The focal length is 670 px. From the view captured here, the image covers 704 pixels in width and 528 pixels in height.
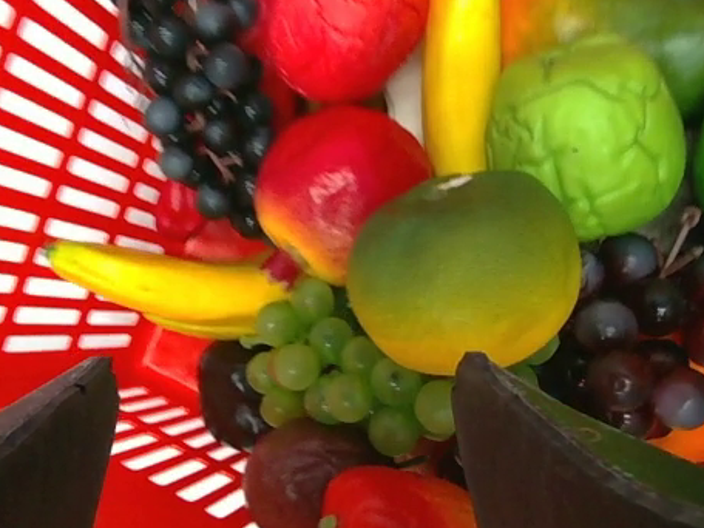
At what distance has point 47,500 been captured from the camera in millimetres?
100

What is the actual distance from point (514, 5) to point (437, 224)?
0.118m

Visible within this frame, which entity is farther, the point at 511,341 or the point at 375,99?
the point at 375,99

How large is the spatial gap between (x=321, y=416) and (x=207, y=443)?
103 mm

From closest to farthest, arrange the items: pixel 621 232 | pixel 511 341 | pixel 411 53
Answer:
pixel 511 341, pixel 621 232, pixel 411 53

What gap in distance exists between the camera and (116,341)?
363 mm

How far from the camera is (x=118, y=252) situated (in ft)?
0.921

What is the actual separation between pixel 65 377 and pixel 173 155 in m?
0.185

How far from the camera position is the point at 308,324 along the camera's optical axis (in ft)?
0.910

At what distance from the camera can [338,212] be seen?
0.253m

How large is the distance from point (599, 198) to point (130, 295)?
0.613 ft

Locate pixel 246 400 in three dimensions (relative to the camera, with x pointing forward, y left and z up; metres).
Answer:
(0.317, 0.053, -0.066)

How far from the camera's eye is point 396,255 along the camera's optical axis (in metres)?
0.216

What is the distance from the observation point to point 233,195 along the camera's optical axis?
297mm

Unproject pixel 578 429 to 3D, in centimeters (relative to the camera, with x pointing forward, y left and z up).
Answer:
(10.0, -3.3, -2.4)

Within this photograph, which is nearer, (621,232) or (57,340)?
(621,232)

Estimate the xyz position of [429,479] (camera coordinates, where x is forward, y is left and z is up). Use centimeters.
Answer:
(22.8, -2.5, -7.3)

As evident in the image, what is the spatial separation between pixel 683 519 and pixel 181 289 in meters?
0.244

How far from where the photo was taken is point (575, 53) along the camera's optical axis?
0.780 ft

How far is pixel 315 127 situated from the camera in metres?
0.263

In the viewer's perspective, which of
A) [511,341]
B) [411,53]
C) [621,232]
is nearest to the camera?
[511,341]

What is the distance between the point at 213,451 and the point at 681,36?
0.268m

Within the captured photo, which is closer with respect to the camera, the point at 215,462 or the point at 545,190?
the point at 545,190
